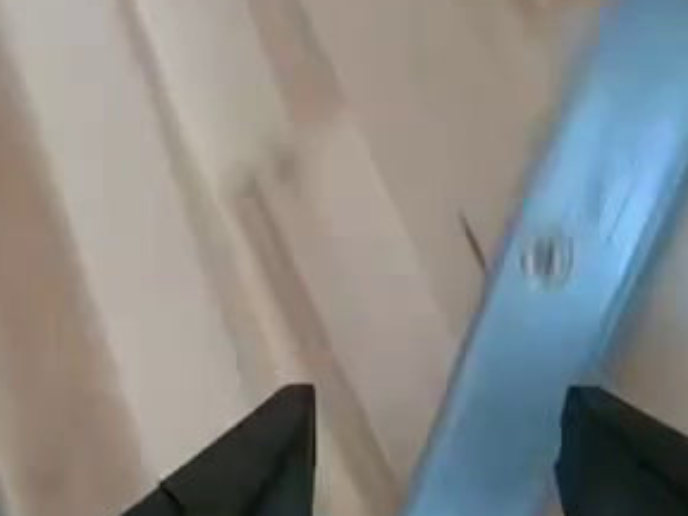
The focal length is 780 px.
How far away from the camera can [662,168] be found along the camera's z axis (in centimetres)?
13.9

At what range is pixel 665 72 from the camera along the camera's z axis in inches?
5.55

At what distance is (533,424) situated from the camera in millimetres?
144

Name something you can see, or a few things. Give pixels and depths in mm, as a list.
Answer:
- pale wooden butcher-block table [204,213]: 201 mm

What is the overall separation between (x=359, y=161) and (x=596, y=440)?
0.361 ft

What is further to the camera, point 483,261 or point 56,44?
point 56,44

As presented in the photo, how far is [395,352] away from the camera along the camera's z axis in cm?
17.6

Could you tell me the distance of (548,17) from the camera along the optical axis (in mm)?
171

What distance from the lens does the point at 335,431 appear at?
0.180 metres

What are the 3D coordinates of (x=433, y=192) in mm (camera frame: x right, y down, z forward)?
(20, -15, 177)

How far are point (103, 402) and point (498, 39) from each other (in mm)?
135

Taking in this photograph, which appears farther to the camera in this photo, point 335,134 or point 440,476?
point 335,134

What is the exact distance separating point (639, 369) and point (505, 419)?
3.2cm

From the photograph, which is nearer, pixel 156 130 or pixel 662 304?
pixel 662 304

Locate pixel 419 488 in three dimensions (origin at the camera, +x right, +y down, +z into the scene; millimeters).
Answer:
(15, 45, 150)

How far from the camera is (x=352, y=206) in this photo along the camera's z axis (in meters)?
0.185

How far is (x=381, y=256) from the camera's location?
18.0cm

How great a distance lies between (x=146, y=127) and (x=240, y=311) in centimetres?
5.8
